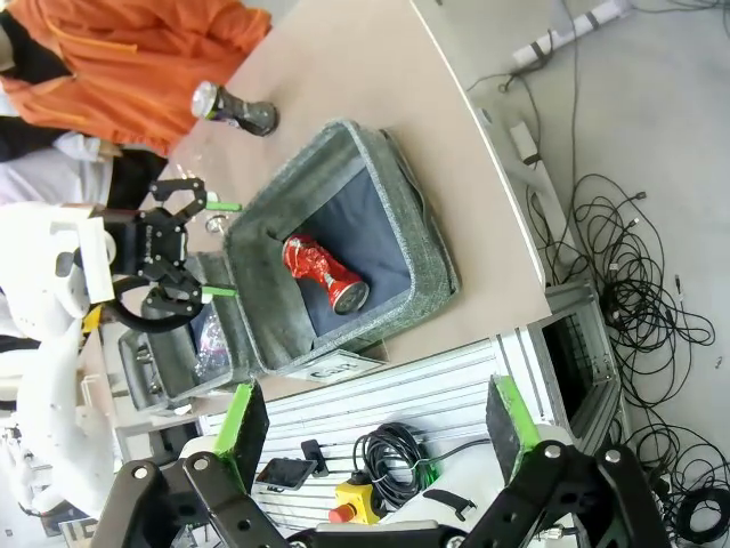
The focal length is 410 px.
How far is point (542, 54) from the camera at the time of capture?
1.174 metres

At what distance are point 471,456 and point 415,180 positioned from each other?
376 millimetres

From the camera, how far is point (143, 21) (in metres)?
0.633

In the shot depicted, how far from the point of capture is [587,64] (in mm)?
1104

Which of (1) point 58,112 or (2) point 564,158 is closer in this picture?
(1) point 58,112

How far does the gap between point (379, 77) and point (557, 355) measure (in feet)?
3.373

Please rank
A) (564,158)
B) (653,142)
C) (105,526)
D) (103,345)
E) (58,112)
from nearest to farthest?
(105,526) → (58,112) → (653,142) → (564,158) → (103,345)

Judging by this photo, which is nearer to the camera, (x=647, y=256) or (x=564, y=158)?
(x=647, y=256)

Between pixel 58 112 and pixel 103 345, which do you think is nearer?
pixel 58 112

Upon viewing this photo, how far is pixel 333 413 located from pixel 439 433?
22.8 centimetres

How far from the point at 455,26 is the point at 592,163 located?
0.764m

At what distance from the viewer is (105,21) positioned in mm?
587

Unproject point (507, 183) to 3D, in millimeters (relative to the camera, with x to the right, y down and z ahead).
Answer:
(147, -103, 406)

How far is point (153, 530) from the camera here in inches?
3.14

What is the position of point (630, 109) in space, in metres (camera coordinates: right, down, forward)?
(0.837, -0.549, 1.044)

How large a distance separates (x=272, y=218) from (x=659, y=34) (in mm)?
1336

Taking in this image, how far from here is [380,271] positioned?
0.509 meters

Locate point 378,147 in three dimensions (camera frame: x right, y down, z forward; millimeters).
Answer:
(14, -148, 441)

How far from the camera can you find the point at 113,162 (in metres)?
1.153

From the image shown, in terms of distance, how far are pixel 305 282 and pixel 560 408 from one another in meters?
0.417

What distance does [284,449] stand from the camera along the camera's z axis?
2.769 ft

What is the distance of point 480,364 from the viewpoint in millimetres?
543

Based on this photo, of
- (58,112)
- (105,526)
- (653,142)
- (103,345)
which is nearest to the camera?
(105,526)
